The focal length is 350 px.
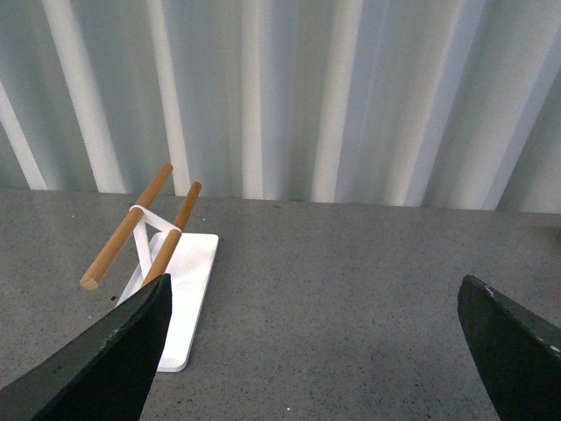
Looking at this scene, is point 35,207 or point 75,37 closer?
point 75,37

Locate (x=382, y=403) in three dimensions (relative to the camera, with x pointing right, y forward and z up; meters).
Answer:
(0.105, 0.357, -0.193)

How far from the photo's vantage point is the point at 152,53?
0.58m

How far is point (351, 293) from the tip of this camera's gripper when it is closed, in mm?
411

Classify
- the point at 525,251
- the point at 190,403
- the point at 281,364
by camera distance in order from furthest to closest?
the point at 525,251 > the point at 281,364 > the point at 190,403

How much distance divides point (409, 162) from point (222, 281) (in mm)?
407

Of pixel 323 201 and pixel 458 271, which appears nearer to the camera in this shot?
pixel 458 271

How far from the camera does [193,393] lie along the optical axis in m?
0.36

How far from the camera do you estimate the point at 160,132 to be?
0.66m

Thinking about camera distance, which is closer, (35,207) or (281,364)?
(281,364)

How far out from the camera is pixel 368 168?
686 millimetres

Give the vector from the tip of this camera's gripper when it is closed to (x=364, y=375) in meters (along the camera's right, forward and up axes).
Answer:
(0.084, 0.282, -0.155)

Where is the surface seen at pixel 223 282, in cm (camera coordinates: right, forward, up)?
(-8.0, 50.0, -9.6)

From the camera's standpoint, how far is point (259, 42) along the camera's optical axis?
0.54 metres

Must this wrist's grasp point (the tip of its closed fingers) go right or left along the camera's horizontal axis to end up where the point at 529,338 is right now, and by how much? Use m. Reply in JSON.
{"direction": "right", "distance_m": 0.045}

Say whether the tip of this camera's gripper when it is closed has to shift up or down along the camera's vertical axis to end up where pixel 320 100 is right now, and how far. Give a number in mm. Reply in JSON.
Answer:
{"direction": "up", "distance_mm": 222}

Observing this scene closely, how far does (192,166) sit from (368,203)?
0.36m

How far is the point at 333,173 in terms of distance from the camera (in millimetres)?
667

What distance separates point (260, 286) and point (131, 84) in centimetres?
42.7

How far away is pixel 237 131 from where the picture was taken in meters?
0.65

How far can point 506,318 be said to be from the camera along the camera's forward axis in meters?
0.08

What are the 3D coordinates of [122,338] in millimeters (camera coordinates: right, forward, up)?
(-33, 73, -26)

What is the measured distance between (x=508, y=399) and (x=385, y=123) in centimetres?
61.2

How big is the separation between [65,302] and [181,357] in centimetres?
19.0

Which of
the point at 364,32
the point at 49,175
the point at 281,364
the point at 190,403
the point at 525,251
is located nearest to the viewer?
the point at 190,403

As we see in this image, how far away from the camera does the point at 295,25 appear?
546 mm

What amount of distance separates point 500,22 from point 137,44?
581mm
